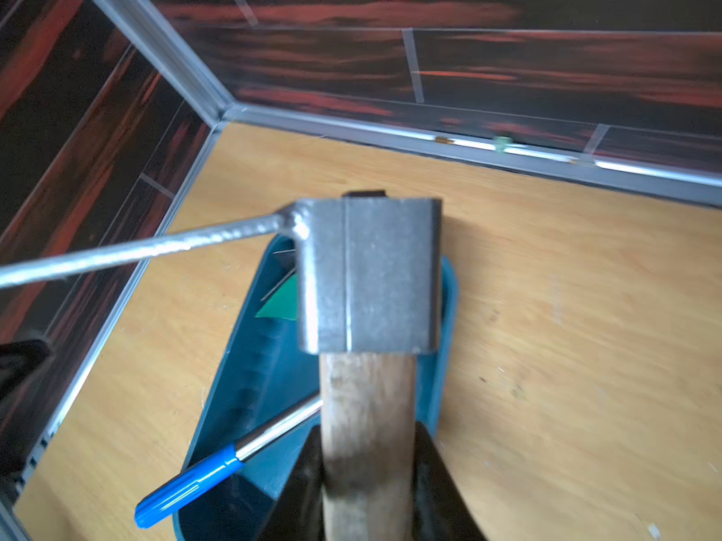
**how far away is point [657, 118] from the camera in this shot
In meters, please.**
Approximately 0.316 m.

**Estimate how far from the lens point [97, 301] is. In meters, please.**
Approximately 0.569 m.

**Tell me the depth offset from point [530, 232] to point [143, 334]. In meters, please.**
Approximately 0.125 m.

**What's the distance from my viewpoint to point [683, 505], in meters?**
Approximately 0.270 m.

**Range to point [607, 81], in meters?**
Approximately 0.300 m.

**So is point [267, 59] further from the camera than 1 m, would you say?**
No.

